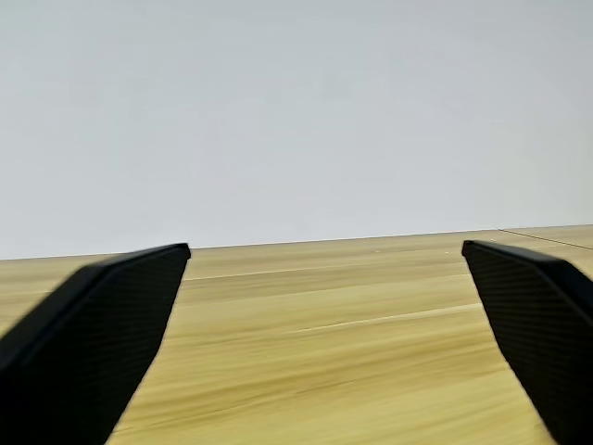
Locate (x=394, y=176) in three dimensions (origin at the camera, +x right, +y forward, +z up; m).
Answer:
(0.218, 0.683, 0.150)

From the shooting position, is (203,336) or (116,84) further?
(116,84)

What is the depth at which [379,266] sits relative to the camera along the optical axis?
568 millimetres

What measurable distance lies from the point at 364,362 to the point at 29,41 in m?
0.757

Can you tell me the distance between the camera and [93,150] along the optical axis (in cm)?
54.2

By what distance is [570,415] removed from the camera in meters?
0.054

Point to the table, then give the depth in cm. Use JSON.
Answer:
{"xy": [324, 316], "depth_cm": 36.9}

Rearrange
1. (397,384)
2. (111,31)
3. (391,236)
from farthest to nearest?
(391,236) > (111,31) > (397,384)

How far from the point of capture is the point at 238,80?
0.560m

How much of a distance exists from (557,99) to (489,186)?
0.277m

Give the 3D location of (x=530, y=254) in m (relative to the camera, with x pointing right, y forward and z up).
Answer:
(0.054, 0.067, -0.004)

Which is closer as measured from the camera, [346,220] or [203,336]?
[203,336]

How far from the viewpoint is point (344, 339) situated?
322 mm

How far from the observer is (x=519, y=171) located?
74.4cm

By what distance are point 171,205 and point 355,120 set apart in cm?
44.0

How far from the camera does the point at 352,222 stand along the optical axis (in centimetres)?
69.3

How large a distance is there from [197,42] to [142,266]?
61.7 centimetres

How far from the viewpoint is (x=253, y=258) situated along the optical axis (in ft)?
1.949
